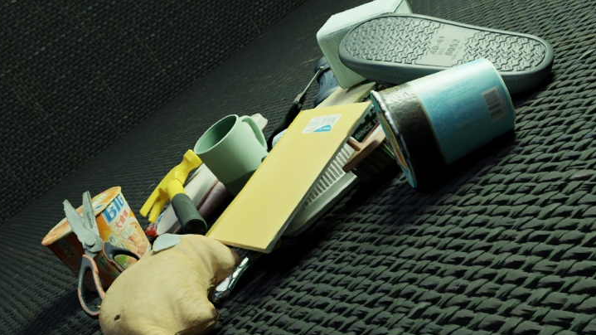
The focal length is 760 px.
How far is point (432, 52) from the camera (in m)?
0.881
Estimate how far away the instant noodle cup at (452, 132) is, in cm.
78.2
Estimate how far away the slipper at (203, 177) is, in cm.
122.5
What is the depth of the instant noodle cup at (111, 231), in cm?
120.7
